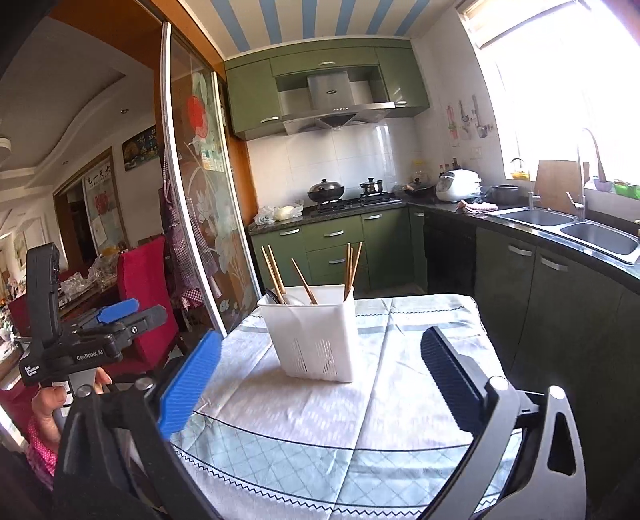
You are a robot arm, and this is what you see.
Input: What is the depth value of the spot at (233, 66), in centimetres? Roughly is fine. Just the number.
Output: 155
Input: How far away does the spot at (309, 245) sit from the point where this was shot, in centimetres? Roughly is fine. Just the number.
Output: 192
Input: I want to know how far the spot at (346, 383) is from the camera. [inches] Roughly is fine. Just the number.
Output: 15
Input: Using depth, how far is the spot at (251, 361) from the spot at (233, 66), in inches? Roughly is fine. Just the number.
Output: 90
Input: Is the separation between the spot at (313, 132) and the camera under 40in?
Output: No.
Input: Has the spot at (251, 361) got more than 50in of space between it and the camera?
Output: No.
